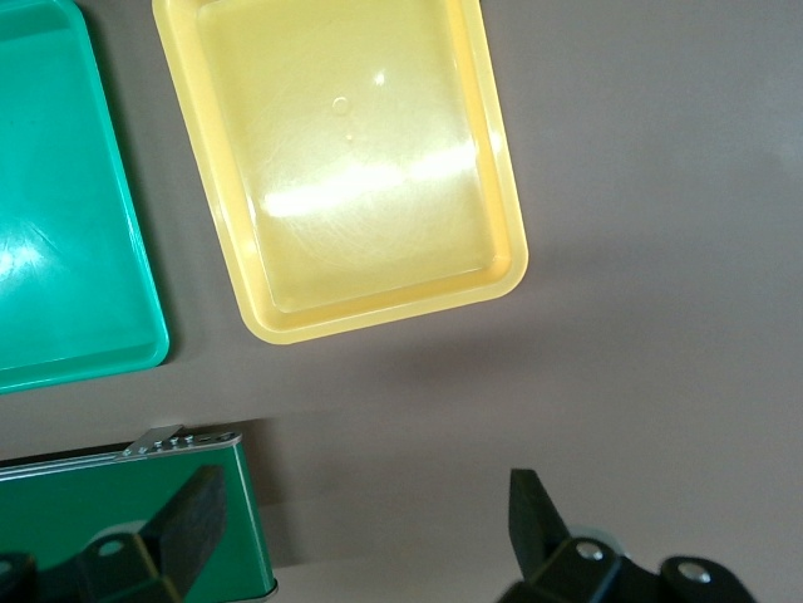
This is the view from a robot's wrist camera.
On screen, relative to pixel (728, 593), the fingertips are higher.
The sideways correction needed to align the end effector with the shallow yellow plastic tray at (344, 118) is 4.1 cm left.
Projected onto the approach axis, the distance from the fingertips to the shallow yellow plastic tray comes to 29.8 cm.
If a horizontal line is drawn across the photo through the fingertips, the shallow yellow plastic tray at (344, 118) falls above it.
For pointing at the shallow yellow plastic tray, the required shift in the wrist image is up.
